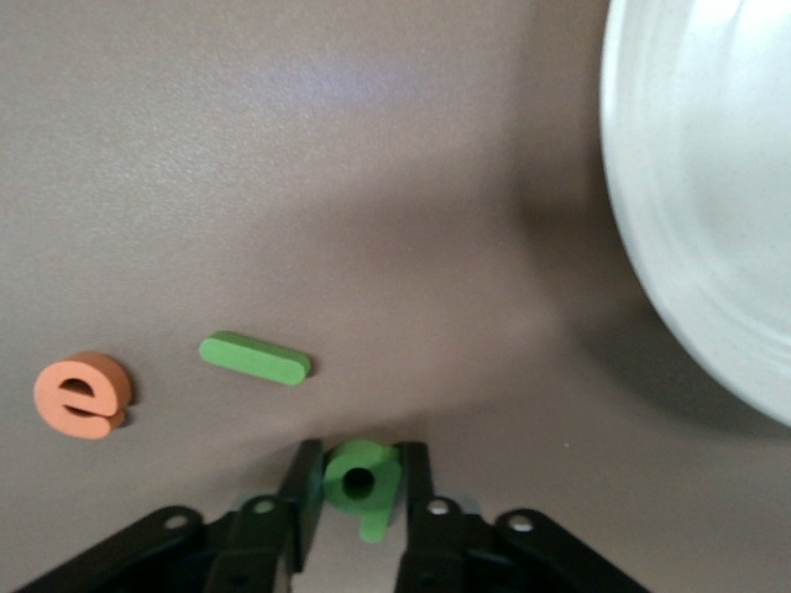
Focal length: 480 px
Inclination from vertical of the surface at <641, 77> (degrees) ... 51
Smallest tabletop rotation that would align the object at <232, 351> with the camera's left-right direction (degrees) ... 17
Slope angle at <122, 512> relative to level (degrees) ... 0
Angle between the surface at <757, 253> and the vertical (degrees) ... 89
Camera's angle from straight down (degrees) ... 14
